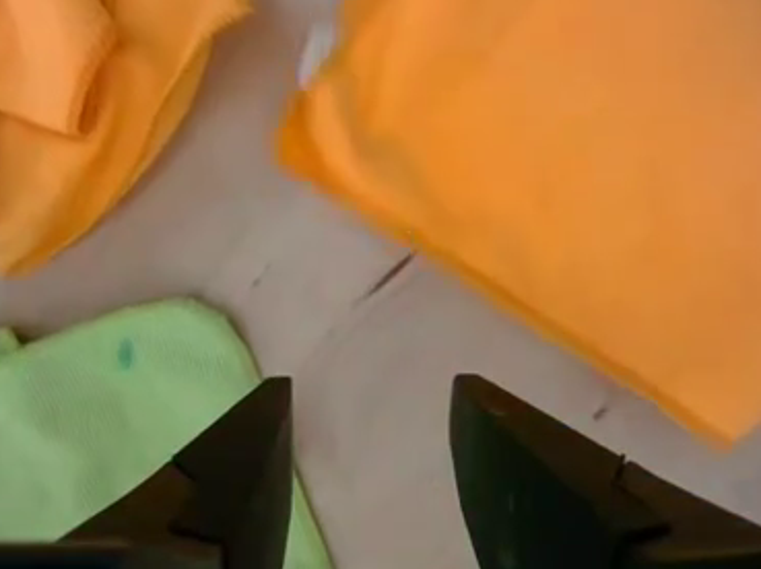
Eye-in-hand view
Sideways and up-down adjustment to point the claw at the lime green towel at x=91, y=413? 98 millimetres to the left, 85 millimetres down
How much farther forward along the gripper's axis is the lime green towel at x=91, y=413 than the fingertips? About 147 millimetres
